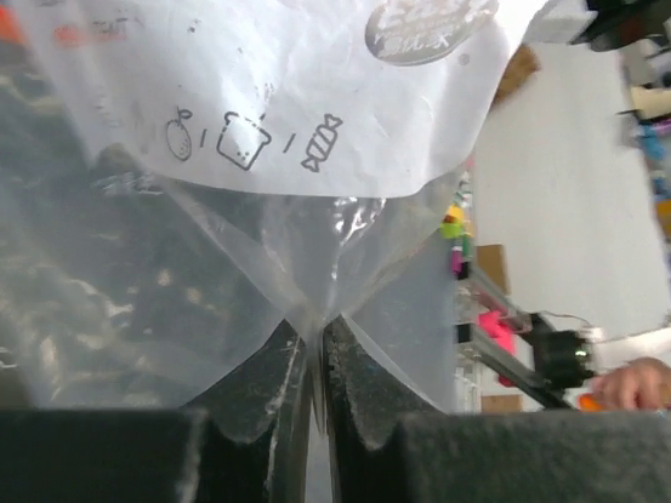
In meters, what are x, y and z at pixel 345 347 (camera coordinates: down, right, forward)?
(0.020, 0.002, 0.108)

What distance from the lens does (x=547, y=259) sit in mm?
2199

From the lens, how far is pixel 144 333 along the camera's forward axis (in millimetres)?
380

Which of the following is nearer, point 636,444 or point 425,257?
point 636,444

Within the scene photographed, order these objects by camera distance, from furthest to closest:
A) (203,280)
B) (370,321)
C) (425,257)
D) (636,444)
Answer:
(425,257) → (370,321) → (203,280) → (636,444)

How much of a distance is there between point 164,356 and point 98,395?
5.8cm

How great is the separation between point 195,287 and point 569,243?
2.05 m

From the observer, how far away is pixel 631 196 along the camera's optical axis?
2090 millimetres

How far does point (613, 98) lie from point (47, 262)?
2.46m

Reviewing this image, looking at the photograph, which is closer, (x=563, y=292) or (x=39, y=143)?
(x=39, y=143)

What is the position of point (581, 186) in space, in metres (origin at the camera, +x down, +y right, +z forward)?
(-0.276, 1.036, 2.224)

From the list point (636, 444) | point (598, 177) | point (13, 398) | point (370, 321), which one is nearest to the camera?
point (636, 444)

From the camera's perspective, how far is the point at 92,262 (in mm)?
360

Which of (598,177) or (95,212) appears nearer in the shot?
(95,212)

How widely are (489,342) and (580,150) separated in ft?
5.80

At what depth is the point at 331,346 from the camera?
11.3cm

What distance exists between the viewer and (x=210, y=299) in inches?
17.21

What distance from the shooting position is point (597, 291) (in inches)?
80.42

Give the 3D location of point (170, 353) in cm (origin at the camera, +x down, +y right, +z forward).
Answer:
(7.7, -12.5, 39.4)

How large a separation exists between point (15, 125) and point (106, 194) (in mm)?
73

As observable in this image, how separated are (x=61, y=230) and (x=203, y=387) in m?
0.16

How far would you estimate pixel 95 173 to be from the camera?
0.38 metres

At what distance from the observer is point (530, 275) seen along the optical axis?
87.39 inches
